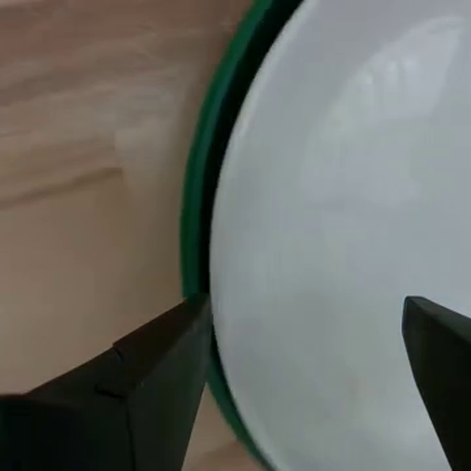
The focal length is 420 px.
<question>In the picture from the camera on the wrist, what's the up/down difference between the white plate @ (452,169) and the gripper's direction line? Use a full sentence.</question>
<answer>The TCP, moving up or down in the tool frame to center on the white plate, needs to go 2.4 cm up.</answer>
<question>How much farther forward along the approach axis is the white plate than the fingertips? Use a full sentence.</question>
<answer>Along the tool axis, the white plate sits beyond the tool tip by 7.0 cm.</answer>
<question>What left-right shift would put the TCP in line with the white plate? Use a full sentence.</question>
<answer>Centering the tool tip on the white plate calls for a sideways translation of 6.3 cm to the right.</answer>
